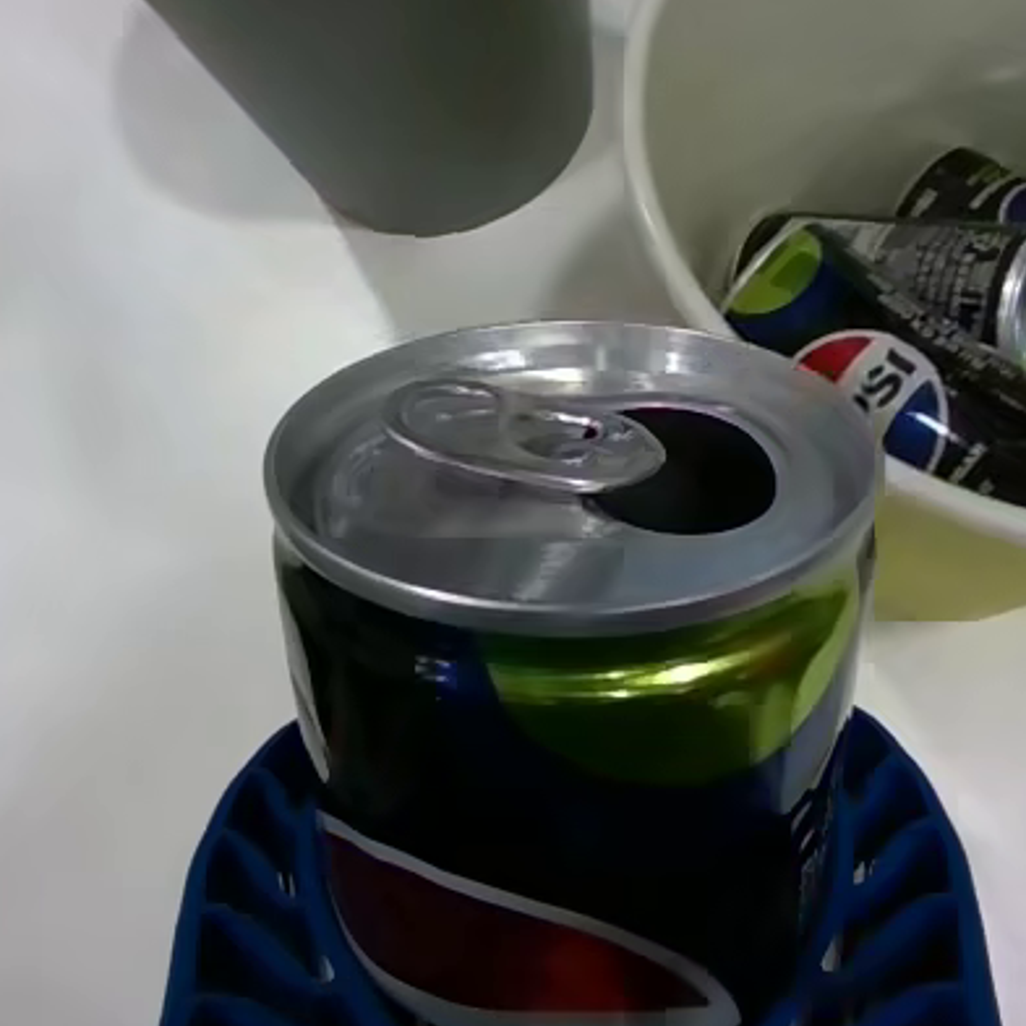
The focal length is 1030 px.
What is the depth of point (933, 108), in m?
0.35
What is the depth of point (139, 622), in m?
0.44
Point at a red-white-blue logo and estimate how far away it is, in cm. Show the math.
Pixel: (901, 398)
Edge pixels: (833, 334), (944, 441)
Size in pixels = sqrt((944 - 833)^2 + (441 - 334)^2) = 154 px
Physical size: about 4.0 cm
Distance = focal length * physical size / size in pixels = 1030 * 4.0 / 154 = 26.8 cm
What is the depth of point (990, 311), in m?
0.29
